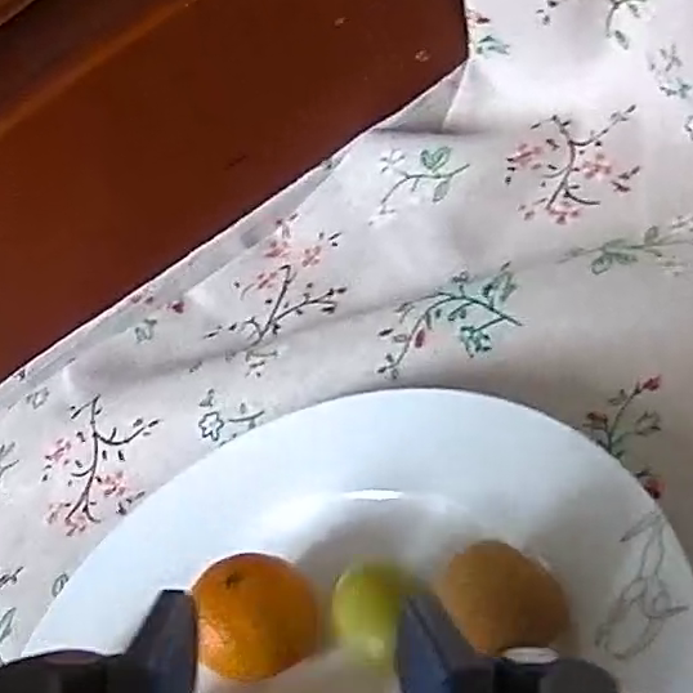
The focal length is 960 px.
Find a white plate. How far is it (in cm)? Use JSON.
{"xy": [398, 474], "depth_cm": 26.3}
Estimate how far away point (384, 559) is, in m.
0.253
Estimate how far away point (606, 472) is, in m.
0.221
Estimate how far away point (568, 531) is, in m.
0.221
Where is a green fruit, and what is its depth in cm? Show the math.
Location: (369, 595)
Edges: (354, 653), (385, 561)
Apparent span = √((385 − 354)² + (653 − 561)²) = 97 px
Actual span ≈ 2.4 cm
Depth = focal length × actual span / apparent span = 960 × 2.4 / 97 = 23.8 cm
